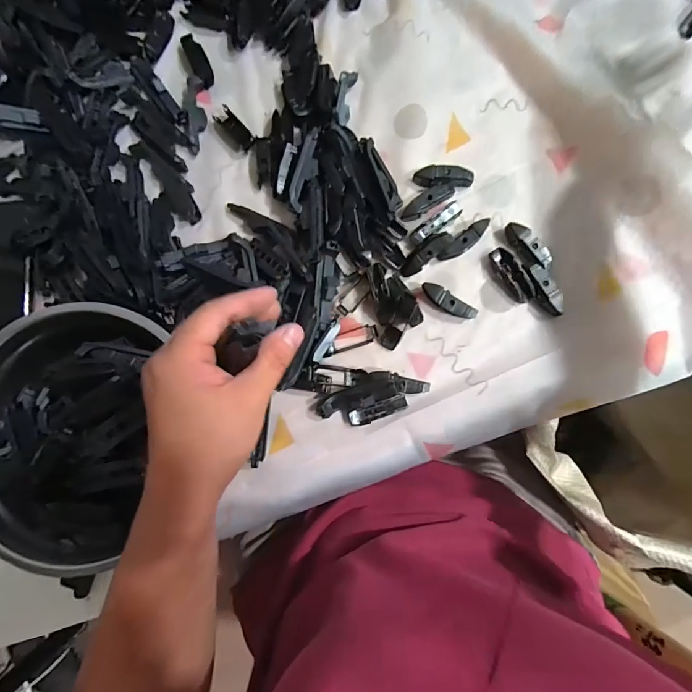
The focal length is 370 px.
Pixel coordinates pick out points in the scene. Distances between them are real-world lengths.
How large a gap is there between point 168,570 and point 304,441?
15.2 cm

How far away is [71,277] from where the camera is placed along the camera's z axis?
0.346 m

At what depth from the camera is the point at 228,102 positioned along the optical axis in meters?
0.373

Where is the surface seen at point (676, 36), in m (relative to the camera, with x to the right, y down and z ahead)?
(0.300, -0.282, 0.340)

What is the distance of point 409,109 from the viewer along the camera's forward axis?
344mm

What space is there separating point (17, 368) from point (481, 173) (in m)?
0.442

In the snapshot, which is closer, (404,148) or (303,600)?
(303,600)

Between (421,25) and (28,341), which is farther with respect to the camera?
(421,25)

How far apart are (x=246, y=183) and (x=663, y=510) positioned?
671 millimetres

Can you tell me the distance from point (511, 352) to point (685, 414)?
340 mm

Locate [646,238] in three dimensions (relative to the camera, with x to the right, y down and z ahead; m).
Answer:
(0.262, -0.094, 0.326)

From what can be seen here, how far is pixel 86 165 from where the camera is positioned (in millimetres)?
351

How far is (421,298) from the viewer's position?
346mm

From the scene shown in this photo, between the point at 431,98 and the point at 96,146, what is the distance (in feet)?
1.046

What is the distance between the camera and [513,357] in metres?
0.329

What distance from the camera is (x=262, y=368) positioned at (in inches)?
8.04

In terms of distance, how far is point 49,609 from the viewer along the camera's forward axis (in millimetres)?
396

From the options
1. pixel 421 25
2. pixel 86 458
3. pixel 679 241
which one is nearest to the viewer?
pixel 86 458

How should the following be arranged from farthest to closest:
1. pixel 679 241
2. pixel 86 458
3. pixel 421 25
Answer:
pixel 421 25, pixel 679 241, pixel 86 458

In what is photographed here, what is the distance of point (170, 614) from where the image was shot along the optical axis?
21.3 cm

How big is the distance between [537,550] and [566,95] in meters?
0.397

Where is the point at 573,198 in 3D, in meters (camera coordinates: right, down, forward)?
(0.204, -0.133, 0.336)
